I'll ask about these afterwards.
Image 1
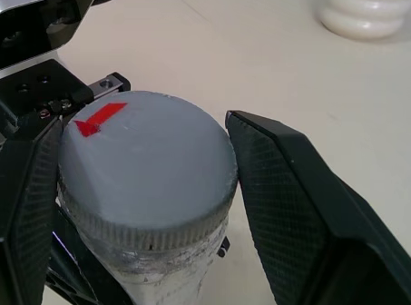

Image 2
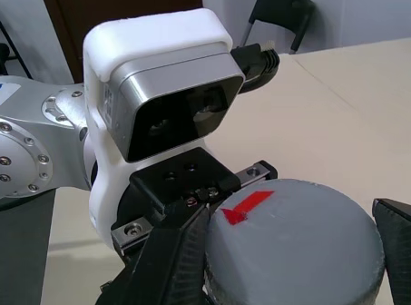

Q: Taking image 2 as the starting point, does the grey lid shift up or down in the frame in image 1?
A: Up.
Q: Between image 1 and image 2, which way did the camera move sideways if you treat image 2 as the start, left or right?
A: Right.
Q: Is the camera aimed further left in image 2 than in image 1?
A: Yes.
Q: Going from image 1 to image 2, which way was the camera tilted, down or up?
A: Up.
